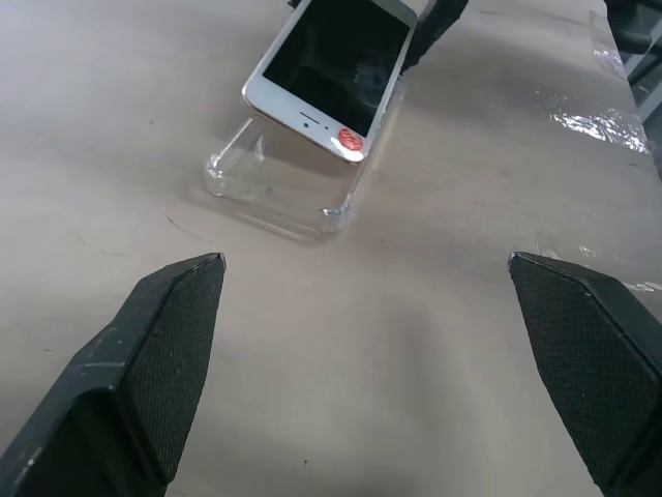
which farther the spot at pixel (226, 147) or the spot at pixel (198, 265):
the spot at pixel (226, 147)
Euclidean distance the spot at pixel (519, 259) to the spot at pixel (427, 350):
4.4 cm
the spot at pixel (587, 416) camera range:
7.0 cm
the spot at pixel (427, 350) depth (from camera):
12.7 cm
